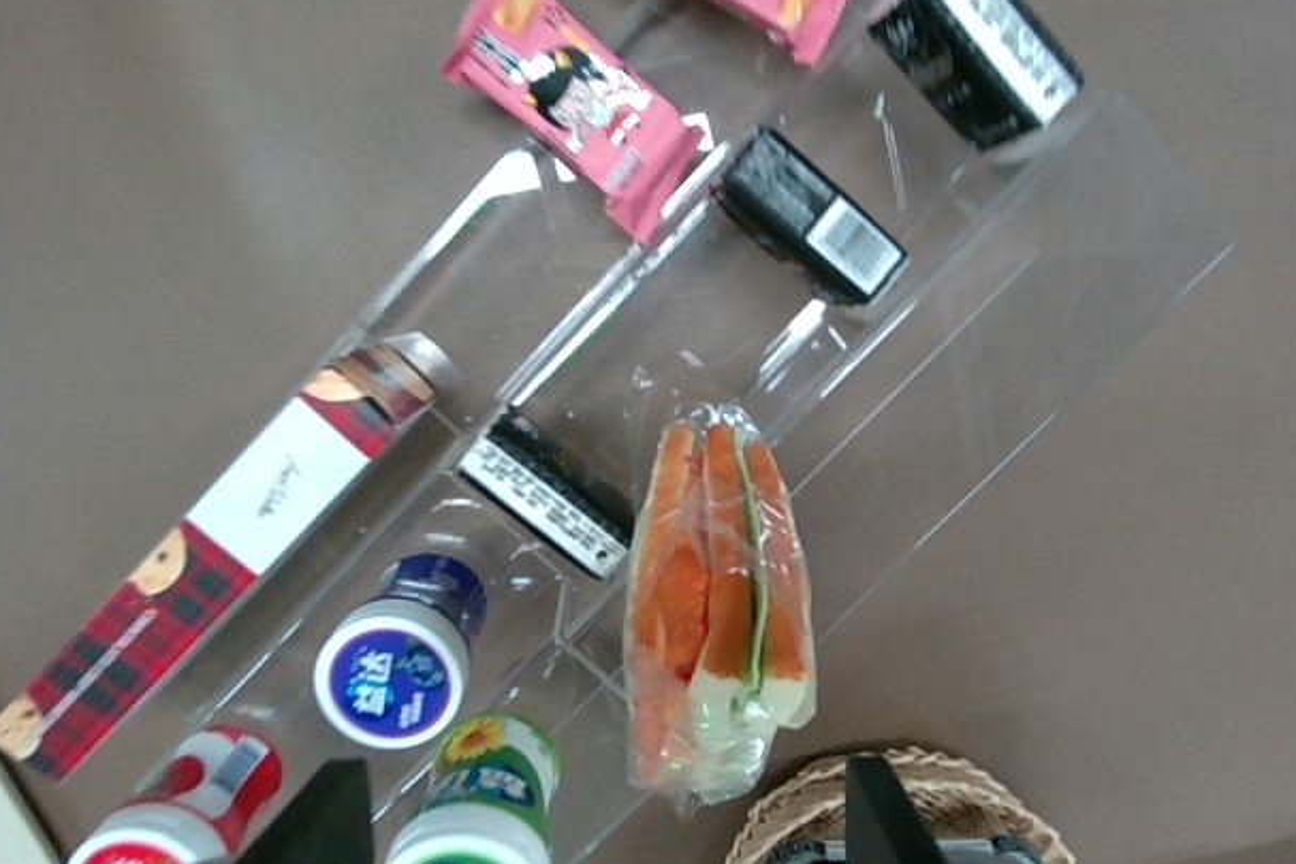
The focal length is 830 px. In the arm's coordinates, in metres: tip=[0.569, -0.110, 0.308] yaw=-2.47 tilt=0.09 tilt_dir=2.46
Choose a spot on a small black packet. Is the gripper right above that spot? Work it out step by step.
Small black packet: at (782, 203)
Going straight down, the gripper lands at: (627, 604)
Gap right in the picture ~ 0.058 m
Gap up in the picture ~ 0.119 m
Picture right, in the arm's axes = (cos(yaw), sin(yaw)) = (cos(-2.47), sin(-2.47)) = (-0.783, -0.622)
Picture up, in the arm's axes = (-sin(yaw), cos(yaw)) = (0.622, -0.783)
Move = gap right * picture right + gap up * picture up = 0.058 * (-0.783, -0.622) + 0.119 * (0.622, -0.783) = (0.029, -0.129) m
Goal = tip + move = (0.569, -0.110) + (0.029, -0.129) = (0.598, -0.239) m
Distance to move = sqrt(0.029**2 + (-0.129)**2) = 0.132 m
Lined up (within 0.02 m)? 0.132 >= 0.02, so no
